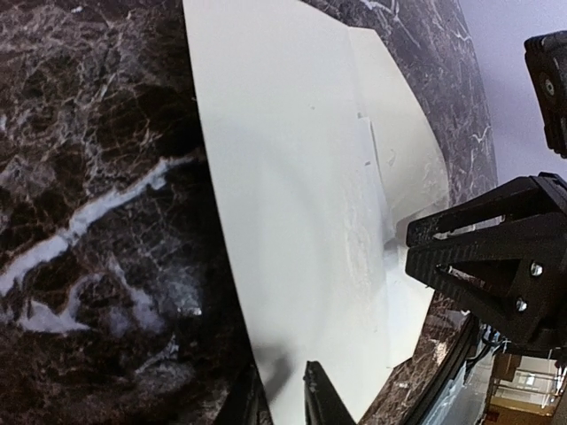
Please tell me the depth of pixel [174, 392] as seen from the camera. Give it in centimetres. No need to be exact. Return JSON.
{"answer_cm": 9}
Please tell me the depth of pixel [139, 289] as seen from the camera. Give it in centimetres. No need to be exact. Return JSON.
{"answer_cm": 8}
Please tell me the depth of pixel [252, 53] as seen from the camera. Give it in centimetres. No need to be exact. Return JSON.
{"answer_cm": 10}
Please tell me the depth of pixel [419, 413] as seen from the camera. Give it in centimetres. No need to be exact. Return JSON.
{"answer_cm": 23}
Please tell me the depth of pixel [451, 305] as seen from the camera. Give it in centimetres. No need to be exact. Return JSON.
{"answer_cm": 26}
